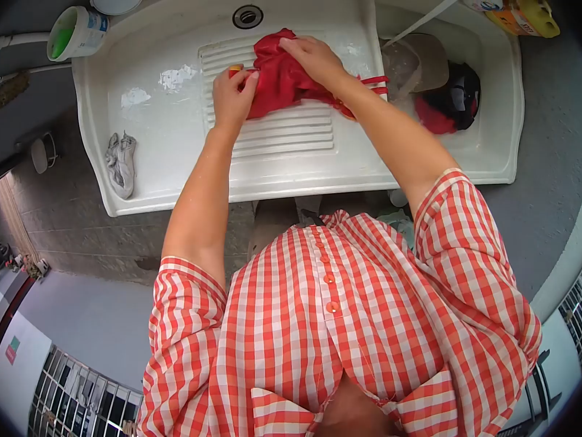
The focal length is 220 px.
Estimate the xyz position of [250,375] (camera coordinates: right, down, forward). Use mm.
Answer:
(-33, 136, 156)

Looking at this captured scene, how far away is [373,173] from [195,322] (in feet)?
1.400

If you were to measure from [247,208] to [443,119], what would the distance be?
1139 mm

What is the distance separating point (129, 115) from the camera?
393 millimetres

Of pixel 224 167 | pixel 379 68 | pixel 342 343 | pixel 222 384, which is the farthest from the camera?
pixel 379 68

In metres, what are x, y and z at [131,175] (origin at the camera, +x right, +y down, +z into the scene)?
(-0.384, -0.102, 0.429)

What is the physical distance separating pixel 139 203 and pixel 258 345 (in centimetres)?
46.7

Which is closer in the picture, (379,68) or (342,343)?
(342,343)

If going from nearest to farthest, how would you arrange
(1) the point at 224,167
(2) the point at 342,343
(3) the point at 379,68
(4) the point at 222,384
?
(4) the point at 222,384
(2) the point at 342,343
(1) the point at 224,167
(3) the point at 379,68

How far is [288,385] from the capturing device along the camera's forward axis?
14.5cm

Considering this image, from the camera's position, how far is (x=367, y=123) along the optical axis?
282mm

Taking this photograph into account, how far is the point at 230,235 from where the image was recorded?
144.3cm

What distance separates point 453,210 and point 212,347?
0.271 meters

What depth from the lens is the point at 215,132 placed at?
320 mm

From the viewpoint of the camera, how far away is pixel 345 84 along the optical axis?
273mm

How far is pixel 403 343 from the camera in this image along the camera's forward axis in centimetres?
15.6

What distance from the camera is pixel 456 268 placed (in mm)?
156

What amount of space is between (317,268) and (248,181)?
10.34 inches

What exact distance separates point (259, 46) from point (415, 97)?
45.6 centimetres

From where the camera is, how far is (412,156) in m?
0.248

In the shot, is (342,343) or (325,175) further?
(325,175)

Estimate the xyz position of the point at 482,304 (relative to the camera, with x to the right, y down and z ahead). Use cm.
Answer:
(16.0, 7.2, 12.3)
